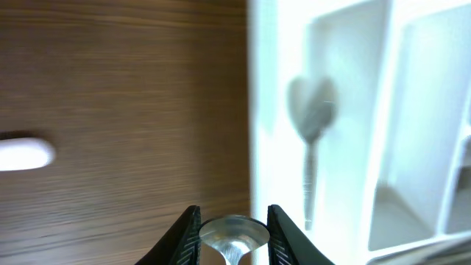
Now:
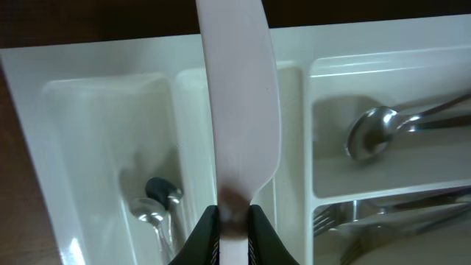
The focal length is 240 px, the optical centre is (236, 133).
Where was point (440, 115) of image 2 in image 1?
out of view
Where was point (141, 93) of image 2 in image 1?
[312, 22]
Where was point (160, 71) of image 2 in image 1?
out of view
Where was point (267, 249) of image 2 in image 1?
on the gripper
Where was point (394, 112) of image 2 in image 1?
out of view
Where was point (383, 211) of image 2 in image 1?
out of view
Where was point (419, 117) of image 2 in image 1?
out of view
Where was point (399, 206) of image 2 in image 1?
out of view
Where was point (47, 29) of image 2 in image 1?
out of view
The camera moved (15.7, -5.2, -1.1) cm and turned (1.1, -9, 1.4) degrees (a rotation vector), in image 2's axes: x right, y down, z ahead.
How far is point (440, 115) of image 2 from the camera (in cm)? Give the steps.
Same point in image 1: out of view, so can't triangulate
Depth by eye ≈ 20.4 cm
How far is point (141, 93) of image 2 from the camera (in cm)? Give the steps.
Same point in image 1: (312, 22)
Lens distortion: small
Without the rotation = (312, 22) rotated by (-1.1, 9, -1.4) degrees = (352, 18)
Shift in x = 352 − 141 = 211 px
Pixels from centre = 352 − 236 = 116 px
Depth = (focal length × move right − pixels from centre × move ahead) / shift = (240 × 15.7 − 116 × (-1.1)) / 211 = (3768 − (-127.6)) / 211 = 3895.6 / 211 = 18.5 cm
